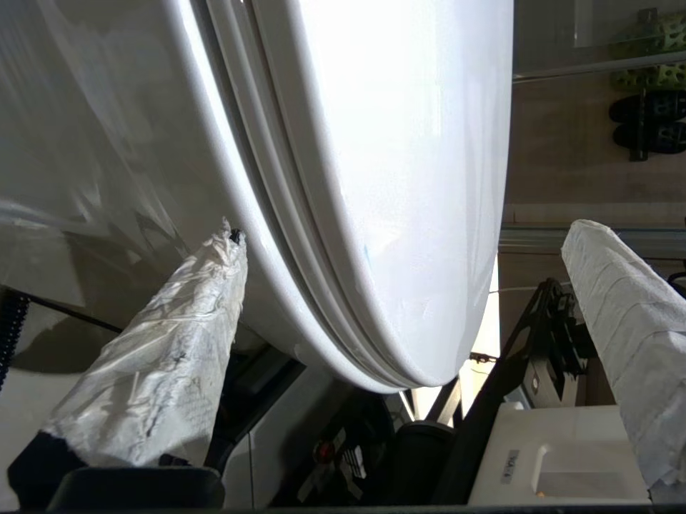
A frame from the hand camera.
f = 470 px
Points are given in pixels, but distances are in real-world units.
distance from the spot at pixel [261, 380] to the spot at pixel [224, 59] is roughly 37.4 cm
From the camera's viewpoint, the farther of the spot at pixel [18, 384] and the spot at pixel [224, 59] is the spot at pixel [18, 384].
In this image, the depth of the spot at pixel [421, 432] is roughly 56.5 cm.
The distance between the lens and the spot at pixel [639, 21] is 132.0 cm.
